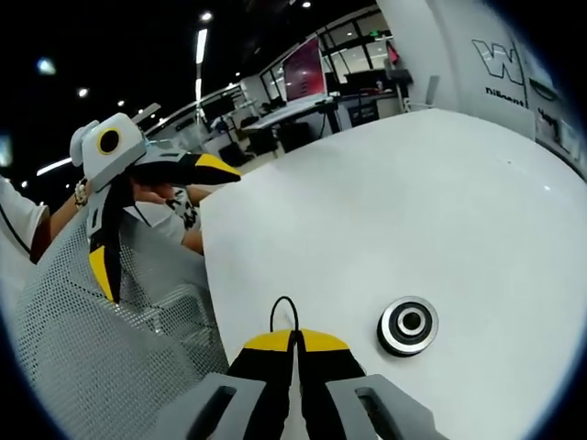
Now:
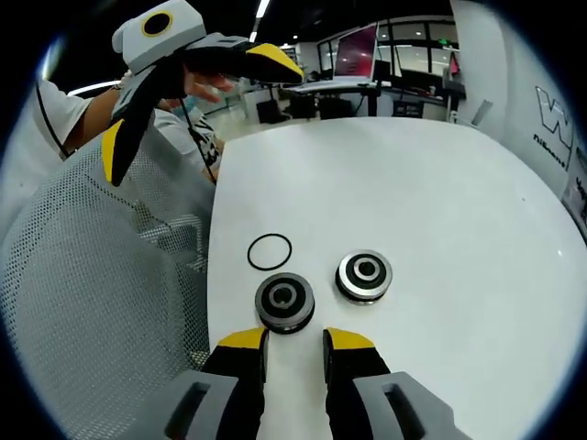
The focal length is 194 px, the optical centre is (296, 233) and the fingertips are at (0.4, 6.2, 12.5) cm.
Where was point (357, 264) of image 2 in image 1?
[400, 318]
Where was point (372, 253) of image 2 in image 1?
[413, 299]
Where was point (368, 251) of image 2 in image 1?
[405, 298]
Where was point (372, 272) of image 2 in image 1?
[418, 324]
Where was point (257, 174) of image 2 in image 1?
[243, 234]
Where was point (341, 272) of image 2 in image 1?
[384, 333]
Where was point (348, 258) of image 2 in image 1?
[389, 313]
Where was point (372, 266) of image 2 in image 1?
[417, 316]
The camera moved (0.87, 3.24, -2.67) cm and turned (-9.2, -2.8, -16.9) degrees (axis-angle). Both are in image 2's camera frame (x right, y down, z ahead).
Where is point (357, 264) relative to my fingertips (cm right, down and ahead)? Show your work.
In image 1: (400, 318)
Lens distortion: too large to triangulate
Depth ≈ 13.7 cm
Right of the camera ≈ 4.5 cm
Down from the camera ≈ 2.3 cm
Offset = (right, down, depth) − fingertips = (4.5, 2.3, 13.7) − (0.4, 6.2, 12.5) = (4.1, -3.9, 1.2) cm
Between the fingers? no
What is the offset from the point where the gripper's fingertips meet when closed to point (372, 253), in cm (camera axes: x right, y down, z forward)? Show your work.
In image 1: (413, 299)
Lens distortion: too large to triangulate
Depth ≈ 14.5 cm
Right of the camera ≈ 6.1 cm
Down from the camera ≈ 1.6 cm
Offset = (right, down, depth) − fingertips = (6.1, 1.6, 14.5) − (0.4, 6.2, 12.5) = (5.7, -4.6, 2.0) cm
Between the fingers? no
